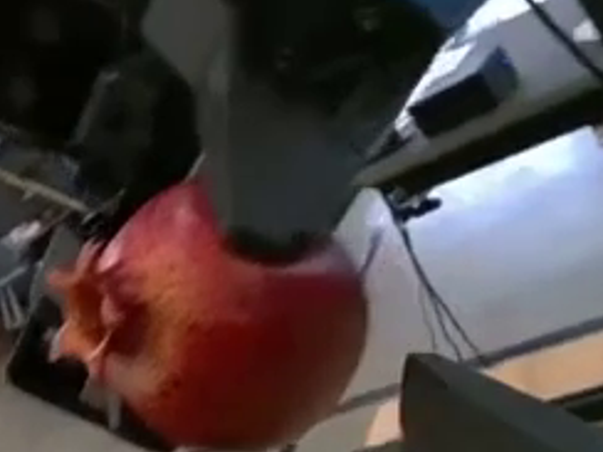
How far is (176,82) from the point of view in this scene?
19.8 centimetres

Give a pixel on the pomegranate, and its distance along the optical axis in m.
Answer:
(221, 324), 0.117 m

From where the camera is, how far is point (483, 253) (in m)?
3.189

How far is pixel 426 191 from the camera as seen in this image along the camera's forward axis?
121.6cm

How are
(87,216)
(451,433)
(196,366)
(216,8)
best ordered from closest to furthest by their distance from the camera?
1. (451,433)
2. (196,366)
3. (216,8)
4. (87,216)

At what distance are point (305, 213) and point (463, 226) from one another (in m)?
3.417

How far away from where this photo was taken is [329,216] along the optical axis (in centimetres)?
12.8

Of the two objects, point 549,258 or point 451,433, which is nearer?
point 451,433

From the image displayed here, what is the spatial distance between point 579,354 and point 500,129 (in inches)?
15.75

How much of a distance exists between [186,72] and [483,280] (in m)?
2.909

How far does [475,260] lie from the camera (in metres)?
3.149

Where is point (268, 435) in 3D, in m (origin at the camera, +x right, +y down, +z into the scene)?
(-0.006, 0.033, 0.126)

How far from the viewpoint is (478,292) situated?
293.8 centimetres

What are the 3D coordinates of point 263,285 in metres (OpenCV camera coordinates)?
(-0.006, 0.009, 0.119)

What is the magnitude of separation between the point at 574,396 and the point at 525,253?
2.369 meters

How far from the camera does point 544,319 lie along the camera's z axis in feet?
8.412

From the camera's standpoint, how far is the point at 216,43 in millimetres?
151

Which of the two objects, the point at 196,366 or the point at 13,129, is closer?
the point at 196,366
